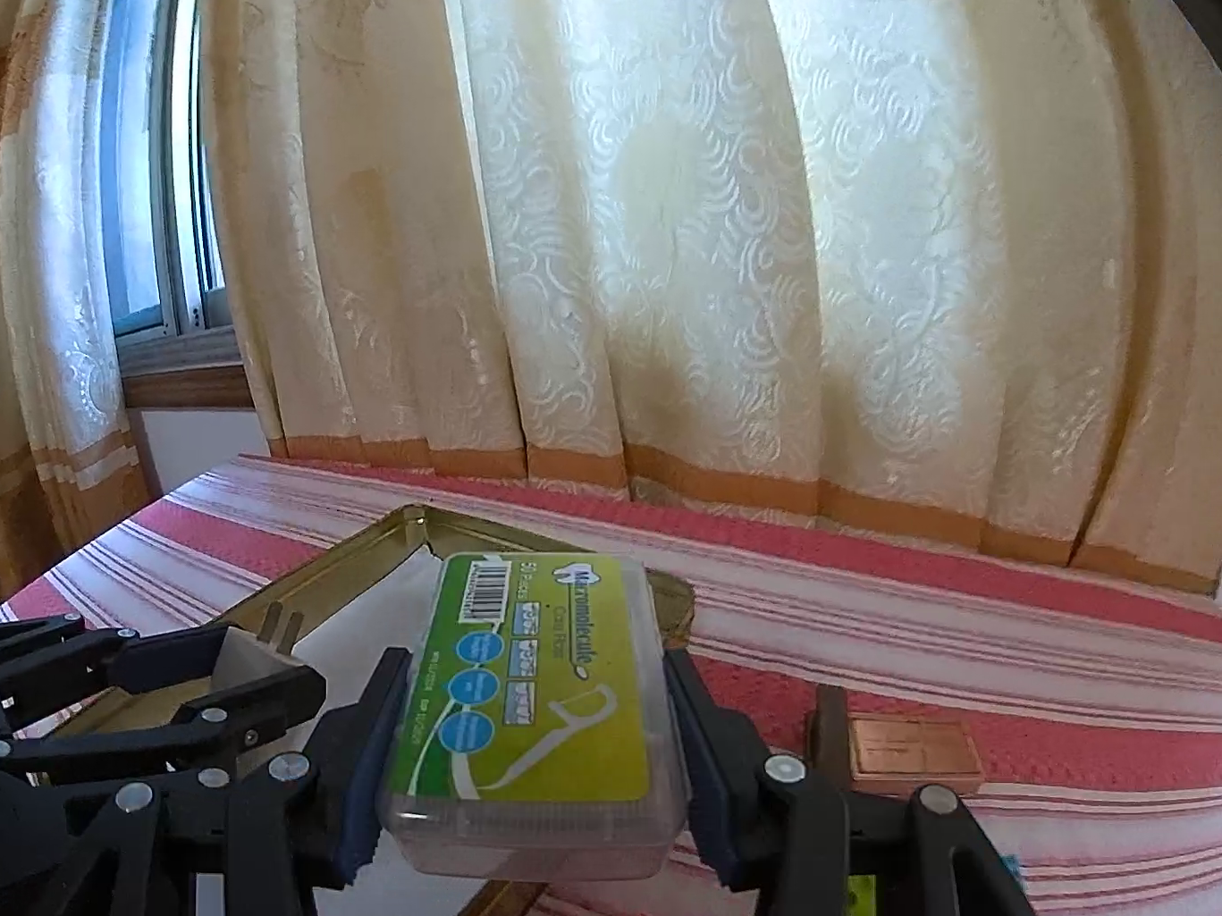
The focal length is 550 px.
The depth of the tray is 304 millimeters.
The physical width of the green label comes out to 42 millimeters.
